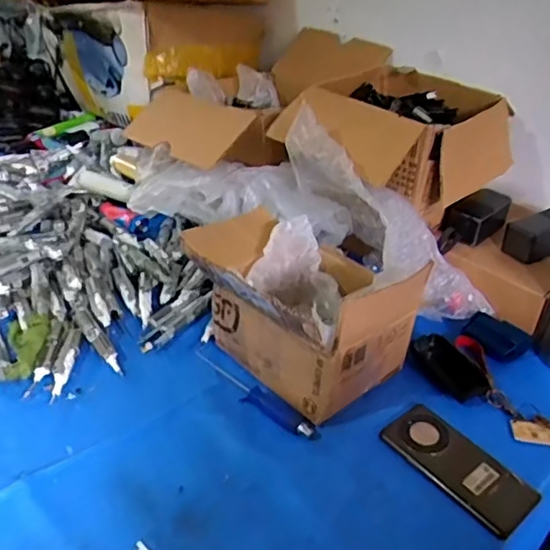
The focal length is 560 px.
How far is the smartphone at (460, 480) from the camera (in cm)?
60.1
